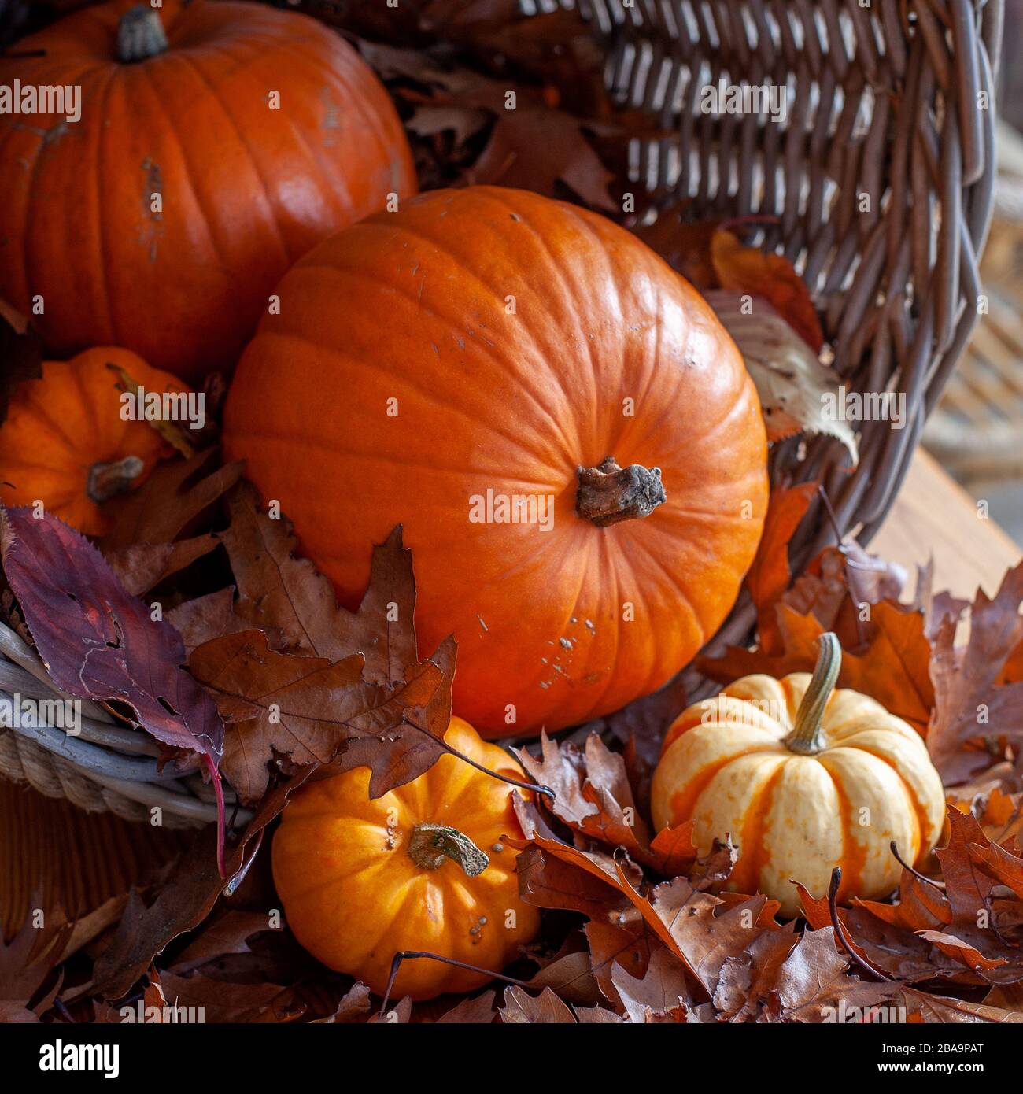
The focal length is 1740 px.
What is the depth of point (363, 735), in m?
0.541
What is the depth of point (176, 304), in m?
0.657
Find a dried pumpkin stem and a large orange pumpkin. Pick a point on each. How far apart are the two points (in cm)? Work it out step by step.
Dried pumpkin stem: pixel (816, 698), depth ≈ 57.9 cm
Large orange pumpkin: pixel (513, 445), depth ≈ 57.7 cm
Offset in the image plane ≈ 13.1 cm
Depth offset = 57.9 − 57.7 = 0.2 cm
Straight-line distance = √(offset in the image plane² + depth offset²) = √(13.1² + 0.2²) = 13.1 cm
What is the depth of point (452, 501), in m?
0.574
